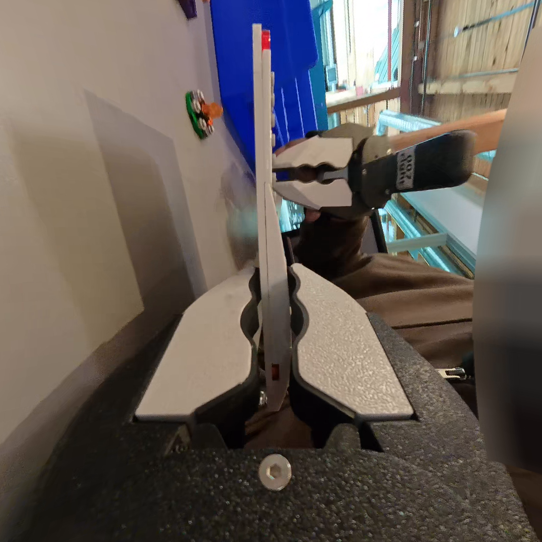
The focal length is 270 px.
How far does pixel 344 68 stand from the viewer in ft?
17.01

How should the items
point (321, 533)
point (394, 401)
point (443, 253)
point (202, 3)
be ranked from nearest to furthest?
point (321, 533), point (394, 401), point (202, 3), point (443, 253)

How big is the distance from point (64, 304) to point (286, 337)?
79 mm

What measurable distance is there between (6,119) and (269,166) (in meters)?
0.08

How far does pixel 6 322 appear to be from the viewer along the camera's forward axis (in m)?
0.07

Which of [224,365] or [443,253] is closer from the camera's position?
[224,365]

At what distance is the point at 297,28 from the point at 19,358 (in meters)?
0.34

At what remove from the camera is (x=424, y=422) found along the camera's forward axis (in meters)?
0.06

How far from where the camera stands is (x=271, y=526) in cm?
4.0

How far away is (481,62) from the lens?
142.86 inches

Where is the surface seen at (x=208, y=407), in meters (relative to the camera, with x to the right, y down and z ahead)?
(-0.015, 0.033, 0.063)

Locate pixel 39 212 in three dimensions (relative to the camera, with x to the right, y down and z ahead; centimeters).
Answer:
(-6.9, -1.7, 8.4)

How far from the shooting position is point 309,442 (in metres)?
0.21

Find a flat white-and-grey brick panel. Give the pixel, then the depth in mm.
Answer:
[263, 162], 116 mm

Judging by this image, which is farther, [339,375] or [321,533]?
[339,375]

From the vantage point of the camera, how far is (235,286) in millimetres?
110

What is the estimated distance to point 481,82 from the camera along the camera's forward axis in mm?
3461

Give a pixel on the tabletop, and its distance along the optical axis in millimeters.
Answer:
[42, 176], 87 millimeters

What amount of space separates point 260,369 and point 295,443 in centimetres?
6.9
